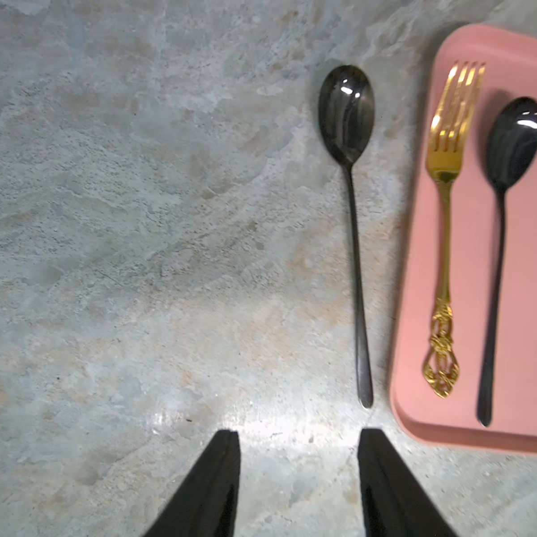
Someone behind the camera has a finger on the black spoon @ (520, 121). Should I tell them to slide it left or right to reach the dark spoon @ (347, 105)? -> Left.
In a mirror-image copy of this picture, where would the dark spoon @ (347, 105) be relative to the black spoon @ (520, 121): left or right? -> Right.
